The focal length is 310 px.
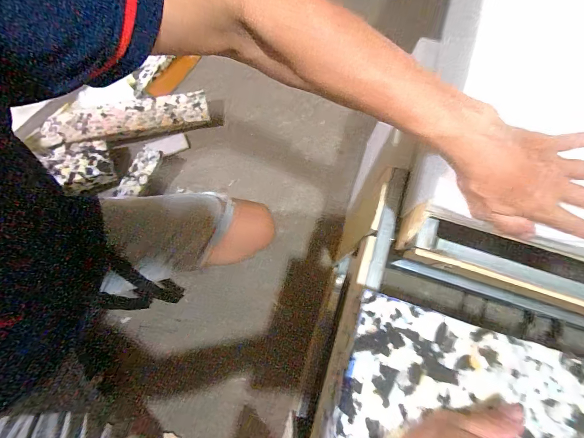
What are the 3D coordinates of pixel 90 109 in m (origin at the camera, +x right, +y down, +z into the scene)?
(-0.513, -0.280, 0.789)

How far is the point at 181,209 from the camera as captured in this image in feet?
1.857

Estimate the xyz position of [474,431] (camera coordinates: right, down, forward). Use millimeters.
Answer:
(149, 173, 251)

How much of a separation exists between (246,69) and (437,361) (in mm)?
840

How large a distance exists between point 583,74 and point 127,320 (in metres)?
1.069

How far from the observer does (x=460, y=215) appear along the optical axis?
319 mm

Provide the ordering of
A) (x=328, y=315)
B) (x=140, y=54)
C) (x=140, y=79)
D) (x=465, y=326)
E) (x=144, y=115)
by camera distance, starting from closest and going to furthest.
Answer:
(x=140, y=54), (x=465, y=326), (x=328, y=315), (x=144, y=115), (x=140, y=79)

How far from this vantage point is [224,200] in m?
0.595

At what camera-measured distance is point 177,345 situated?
2.241ft

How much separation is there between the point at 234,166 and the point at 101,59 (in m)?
0.615

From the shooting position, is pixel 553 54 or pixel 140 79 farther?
pixel 140 79

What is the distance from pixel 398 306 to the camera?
30.2 cm

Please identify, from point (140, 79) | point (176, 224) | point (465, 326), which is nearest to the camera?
point (465, 326)

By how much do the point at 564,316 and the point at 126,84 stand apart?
1106 millimetres

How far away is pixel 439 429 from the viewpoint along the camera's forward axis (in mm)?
253

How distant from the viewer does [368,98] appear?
24.8cm

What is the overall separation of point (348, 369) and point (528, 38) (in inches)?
28.40

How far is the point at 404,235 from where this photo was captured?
39.4 cm

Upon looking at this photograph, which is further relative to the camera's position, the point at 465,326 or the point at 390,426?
the point at 465,326

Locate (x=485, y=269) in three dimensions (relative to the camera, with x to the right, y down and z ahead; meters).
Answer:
(0.228, 0.060, 0.365)

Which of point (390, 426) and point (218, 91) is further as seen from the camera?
point (218, 91)

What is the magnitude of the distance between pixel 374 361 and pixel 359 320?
3.8 centimetres

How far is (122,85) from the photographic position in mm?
846
